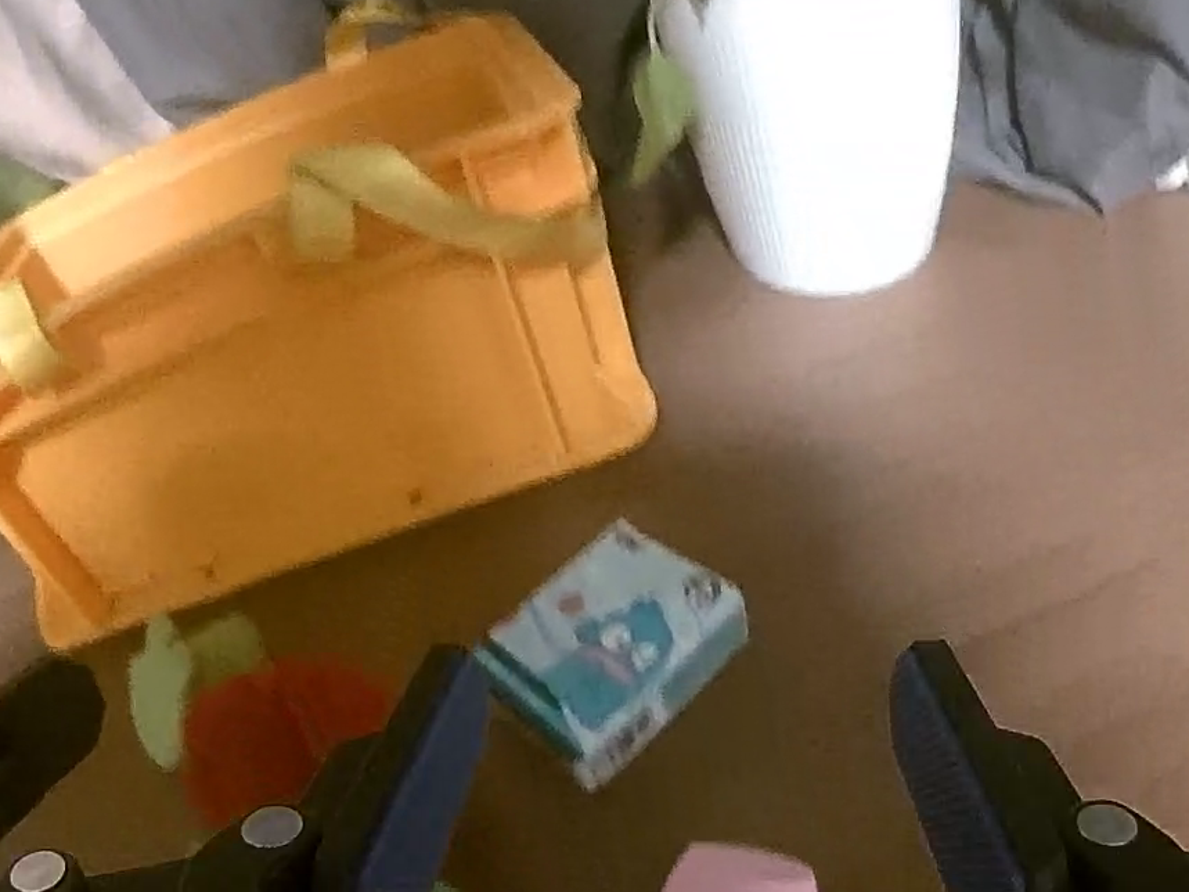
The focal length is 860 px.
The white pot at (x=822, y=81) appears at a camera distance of 314 mm.
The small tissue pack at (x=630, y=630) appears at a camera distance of 240 mm.
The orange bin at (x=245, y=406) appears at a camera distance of 270 mm.
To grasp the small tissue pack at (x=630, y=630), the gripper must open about 68 mm.
